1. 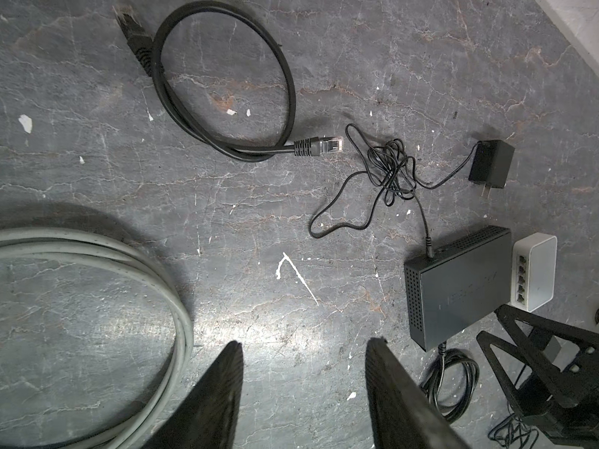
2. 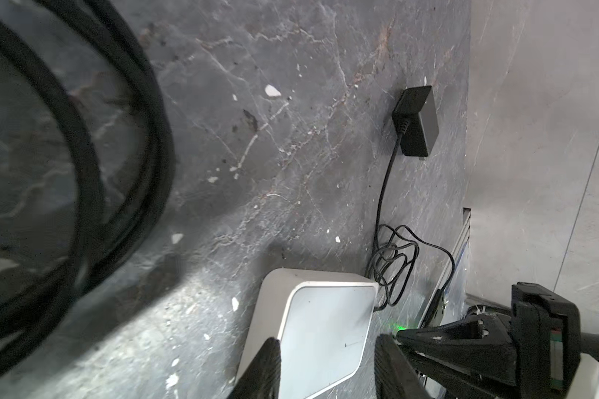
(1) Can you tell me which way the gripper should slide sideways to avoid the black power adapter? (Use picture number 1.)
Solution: left
